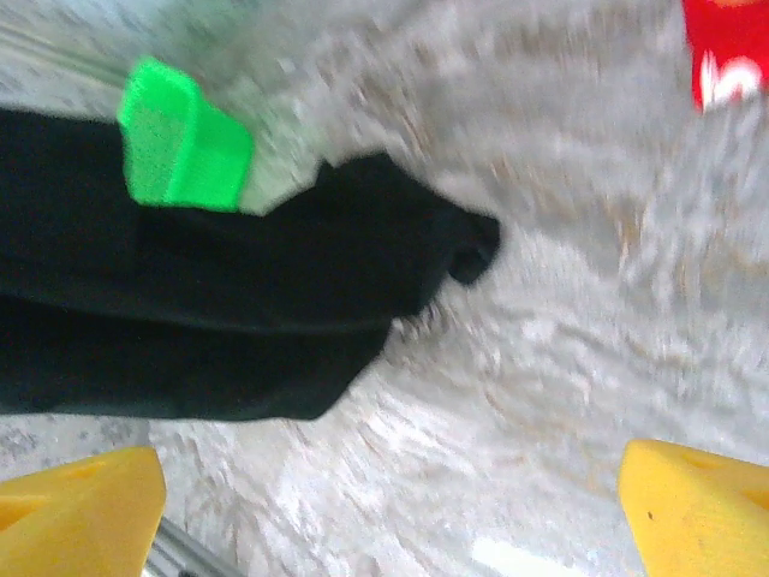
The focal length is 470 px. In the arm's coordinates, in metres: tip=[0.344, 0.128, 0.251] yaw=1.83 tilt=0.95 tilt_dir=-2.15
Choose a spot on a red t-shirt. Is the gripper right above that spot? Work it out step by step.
Red t-shirt: at (727, 36)
Spot straight below the gripper: (675, 412)
Offset right in the picture ≈ 0.054 m
Offset up in the picture ≈ 0.187 m
Picture right, in the arm's axes = (cos(yaw), sin(yaw)) = (cos(1.83), sin(1.83)) = (-0.256, 0.967)
Picture up, in the arm's axes = (-sin(yaw), cos(yaw)) = (-0.967, -0.256)
Move = offset right · picture right + offset up · picture up = 0.054 · (-0.256, 0.967) + 0.187 · (-0.967, -0.256) = (-0.195, 0.004) m
New position = tip + move = (0.344, 0.128) + (-0.195, 0.004) = (0.149, 0.132) m
Length of the move = √((-0.195)² + 0.004²) = 0.195 m
Lined up (within 0.02 m)? 0.195 ≥ 0.02, so no
